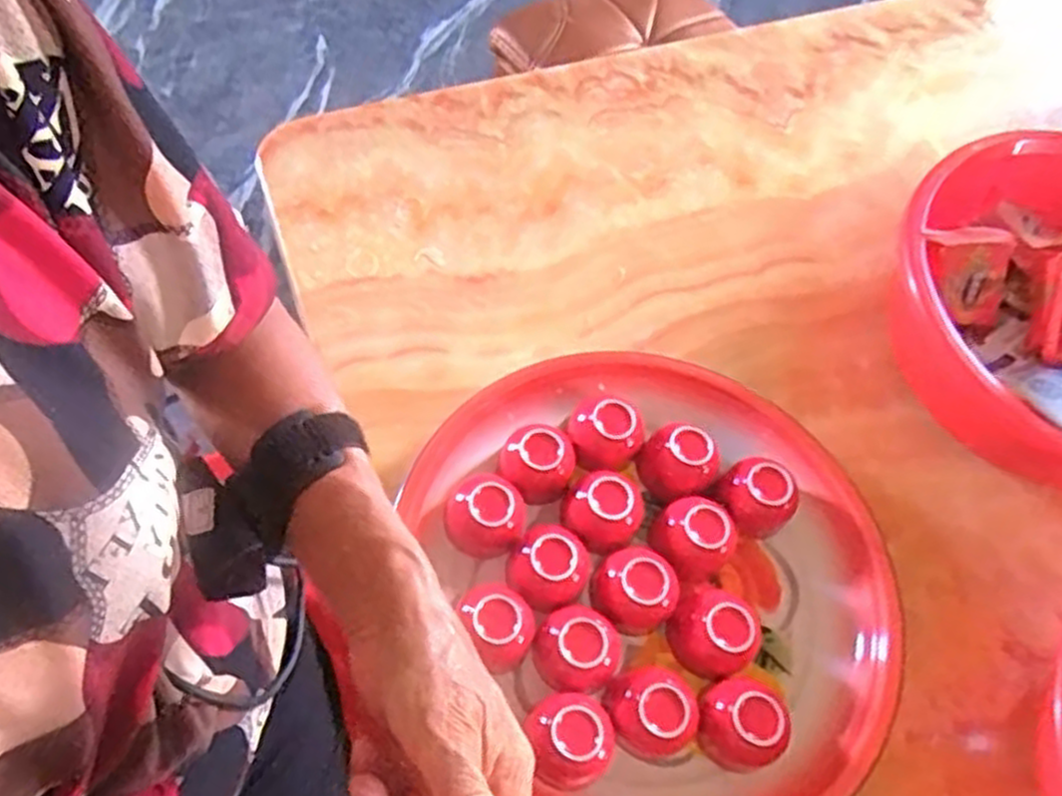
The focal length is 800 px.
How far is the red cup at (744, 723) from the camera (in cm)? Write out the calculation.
Endpoints: (744, 675), (744, 771)
Real size ≈ 6.0 cm
Apparent size = 771 - 675 = 96 px
Distance from the camera = focal length × real size / apparent size = 800 × 6.0 / 96 = 50.0 cm
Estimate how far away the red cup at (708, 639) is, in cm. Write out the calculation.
Endpoints: (676, 609), (753, 660)
Real size ≈ 6.0 cm
Apparent size = √((753 - 676)² + (660 - 609)²) = 92 px
Distance from the camera = focal length × real size / apparent size = 800 × 6.0 / 92 = 52.2 cm
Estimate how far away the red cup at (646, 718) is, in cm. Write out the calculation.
Endpoints: (606, 708), (698, 708)
Real size ≈ 5.7 cm
Apparent size = 698 - 606 = 92 px
Distance from the camera = focal length × real size / apparent size = 800 × 5.7 / 92 = 49.6 cm
